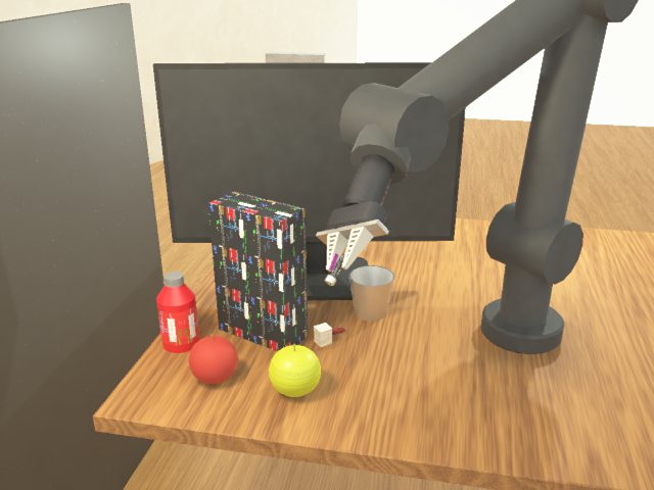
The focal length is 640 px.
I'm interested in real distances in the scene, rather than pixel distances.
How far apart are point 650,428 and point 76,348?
112.3 centimetres

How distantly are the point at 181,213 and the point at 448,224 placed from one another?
502 mm

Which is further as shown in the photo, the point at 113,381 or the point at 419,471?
the point at 113,381

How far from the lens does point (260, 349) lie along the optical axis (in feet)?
3.430

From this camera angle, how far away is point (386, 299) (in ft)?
3.653

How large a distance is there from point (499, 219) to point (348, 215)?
0.339 m

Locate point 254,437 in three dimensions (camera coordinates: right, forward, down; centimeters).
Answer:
(-9.6, 85.7, 25.7)

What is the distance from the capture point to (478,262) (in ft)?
4.379

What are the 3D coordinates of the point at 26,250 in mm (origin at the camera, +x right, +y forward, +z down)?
(-567, 1210, 11)

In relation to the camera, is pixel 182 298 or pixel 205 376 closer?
pixel 205 376

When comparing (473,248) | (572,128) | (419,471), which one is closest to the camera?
(419,471)

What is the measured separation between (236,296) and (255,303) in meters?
0.040

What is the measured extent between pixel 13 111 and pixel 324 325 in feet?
2.203

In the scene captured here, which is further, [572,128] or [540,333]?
[540,333]

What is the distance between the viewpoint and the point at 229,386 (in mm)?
957

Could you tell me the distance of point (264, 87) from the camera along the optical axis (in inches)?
43.51

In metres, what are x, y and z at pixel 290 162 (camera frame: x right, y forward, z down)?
(-0.066, 1.162, -0.149)

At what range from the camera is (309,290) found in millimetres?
1207

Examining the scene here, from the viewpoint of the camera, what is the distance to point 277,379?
905 millimetres

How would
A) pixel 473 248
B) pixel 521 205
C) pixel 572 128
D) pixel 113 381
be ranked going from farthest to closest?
pixel 113 381
pixel 473 248
pixel 521 205
pixel 572 128

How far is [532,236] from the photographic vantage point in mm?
968

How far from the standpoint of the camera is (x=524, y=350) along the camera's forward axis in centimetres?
102.6

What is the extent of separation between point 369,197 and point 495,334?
0.397 metres
